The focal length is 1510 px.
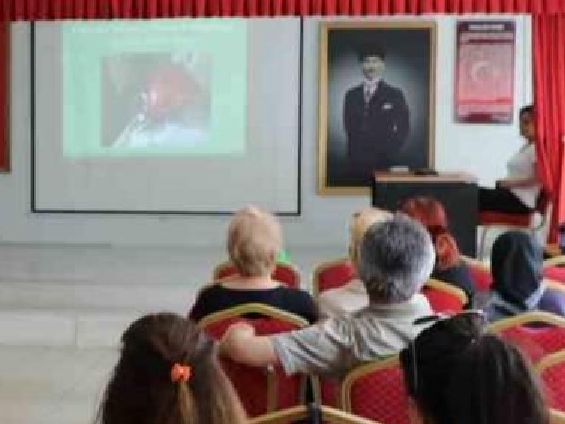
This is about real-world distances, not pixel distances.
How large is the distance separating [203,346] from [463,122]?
11.2m

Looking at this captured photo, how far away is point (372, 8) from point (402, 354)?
8.33m

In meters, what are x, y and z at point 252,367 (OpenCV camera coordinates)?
(-0.09, 0.45, 4.43)

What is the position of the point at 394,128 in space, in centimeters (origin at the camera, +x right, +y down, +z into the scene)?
(96, -73, 1348)

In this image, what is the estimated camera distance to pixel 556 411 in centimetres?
363

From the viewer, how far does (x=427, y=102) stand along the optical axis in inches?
530

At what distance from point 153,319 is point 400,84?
11125 millimetres

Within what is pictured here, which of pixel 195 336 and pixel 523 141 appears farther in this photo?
pixel 523 141

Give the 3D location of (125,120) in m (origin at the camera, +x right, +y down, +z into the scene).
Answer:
(-1.44, -0.84, 13.90)

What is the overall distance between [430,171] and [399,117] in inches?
47.2

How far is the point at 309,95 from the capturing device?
13624mm

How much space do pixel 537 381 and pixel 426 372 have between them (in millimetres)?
176

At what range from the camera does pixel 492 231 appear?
40.3 ft

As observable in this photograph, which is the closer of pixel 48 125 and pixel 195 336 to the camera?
pixel 195 336

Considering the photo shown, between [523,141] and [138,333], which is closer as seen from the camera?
[138,333]

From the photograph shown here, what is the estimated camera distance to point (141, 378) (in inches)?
96.3

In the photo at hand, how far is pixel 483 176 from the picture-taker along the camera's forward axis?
1356cm

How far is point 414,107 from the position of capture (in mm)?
13458

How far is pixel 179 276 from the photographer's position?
37.1ft

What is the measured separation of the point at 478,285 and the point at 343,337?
2.43 metres

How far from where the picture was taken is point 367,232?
13.9 feet
